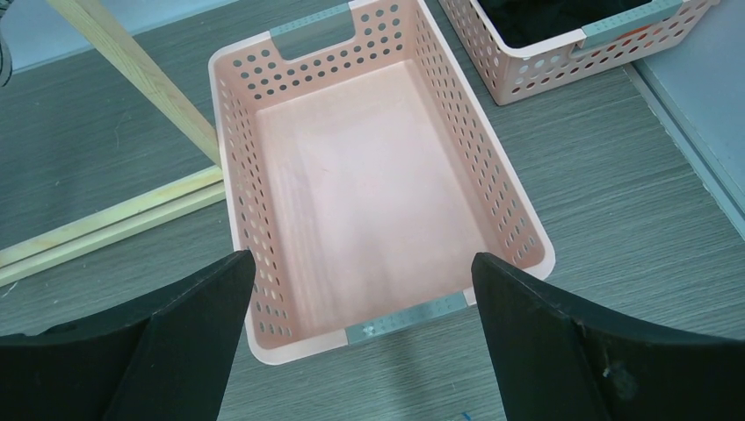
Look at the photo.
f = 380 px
Input: From the wrist camera view, how far is the grey handle strip at pixel 407,318 from the fingertips? I need it in centimetres.
Output: about 10.7 cm
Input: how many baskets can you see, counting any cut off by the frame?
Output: two baskets
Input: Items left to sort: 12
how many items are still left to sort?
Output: There are 12 items left to sort.
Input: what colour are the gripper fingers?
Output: The gripper fingers are black.
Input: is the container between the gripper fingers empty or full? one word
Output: Empty
